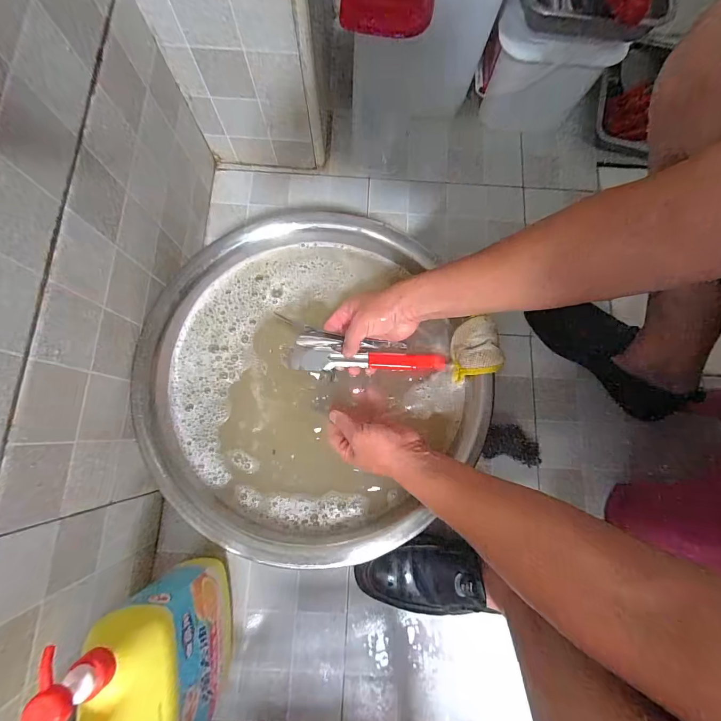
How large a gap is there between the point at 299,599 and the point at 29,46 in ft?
2.252

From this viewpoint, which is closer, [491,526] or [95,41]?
[491,526]

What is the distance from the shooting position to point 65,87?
34.1 centimetres

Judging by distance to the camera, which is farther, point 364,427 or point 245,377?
point 245,377

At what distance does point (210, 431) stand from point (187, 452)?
3.8cm

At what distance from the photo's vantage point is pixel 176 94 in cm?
53.0

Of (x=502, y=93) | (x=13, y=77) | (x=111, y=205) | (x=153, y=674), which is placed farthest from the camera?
(x=502, y=93)

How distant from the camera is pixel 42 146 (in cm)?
32.0

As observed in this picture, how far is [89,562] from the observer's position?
405 millimetres

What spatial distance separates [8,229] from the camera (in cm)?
29.9

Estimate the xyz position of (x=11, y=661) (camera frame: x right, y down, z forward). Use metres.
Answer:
(-0.305, 0.264, 0.316)

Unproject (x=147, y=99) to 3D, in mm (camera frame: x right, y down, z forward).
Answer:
(-278, -341, 473)

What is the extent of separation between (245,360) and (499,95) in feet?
2.093

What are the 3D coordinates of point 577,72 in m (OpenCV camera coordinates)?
(0.352, -0.468, 0.588)

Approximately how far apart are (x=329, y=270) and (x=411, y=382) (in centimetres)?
20.4

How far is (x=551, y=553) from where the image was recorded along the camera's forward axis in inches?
11.67

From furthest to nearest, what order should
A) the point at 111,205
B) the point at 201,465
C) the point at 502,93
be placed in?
the point at 502,93 > the point at 201,465 > the point at 111,205

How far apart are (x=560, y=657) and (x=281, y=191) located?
76.8cm

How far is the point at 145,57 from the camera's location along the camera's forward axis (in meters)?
0.469

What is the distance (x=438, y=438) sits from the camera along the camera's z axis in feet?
1.592

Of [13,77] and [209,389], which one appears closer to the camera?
[13,77]

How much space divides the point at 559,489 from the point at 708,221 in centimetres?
43.6

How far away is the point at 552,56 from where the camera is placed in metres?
0.561
